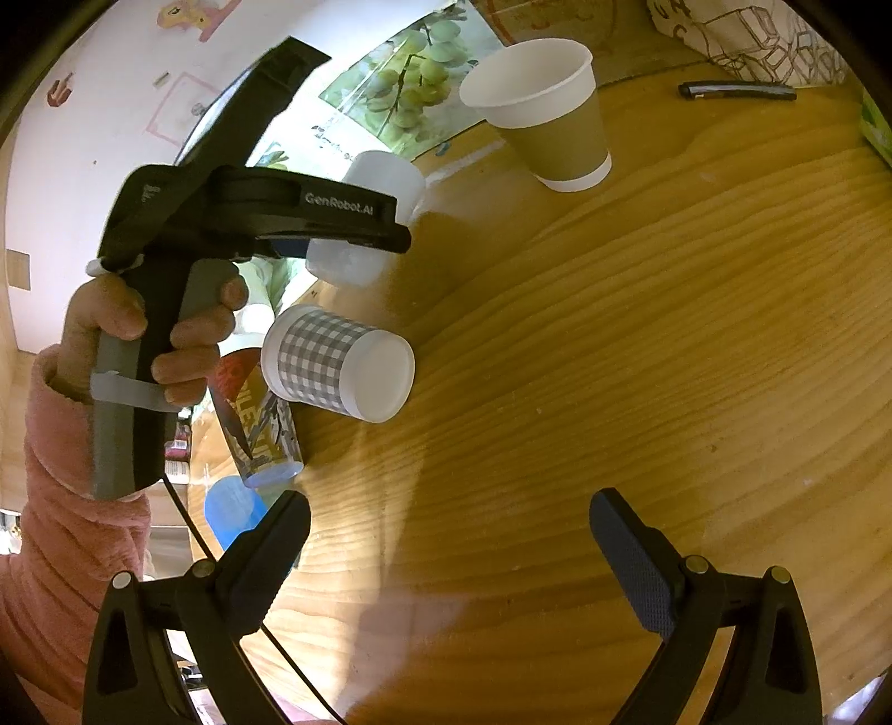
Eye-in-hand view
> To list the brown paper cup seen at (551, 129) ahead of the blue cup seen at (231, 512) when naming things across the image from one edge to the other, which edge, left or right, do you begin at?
right
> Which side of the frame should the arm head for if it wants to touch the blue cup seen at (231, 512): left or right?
left
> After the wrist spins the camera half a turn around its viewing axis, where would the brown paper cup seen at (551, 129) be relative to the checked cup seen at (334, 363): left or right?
left
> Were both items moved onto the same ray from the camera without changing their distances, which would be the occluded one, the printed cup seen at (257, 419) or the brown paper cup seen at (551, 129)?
the printed cup
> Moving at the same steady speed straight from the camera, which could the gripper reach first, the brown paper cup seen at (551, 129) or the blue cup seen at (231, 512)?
the brown paper cup
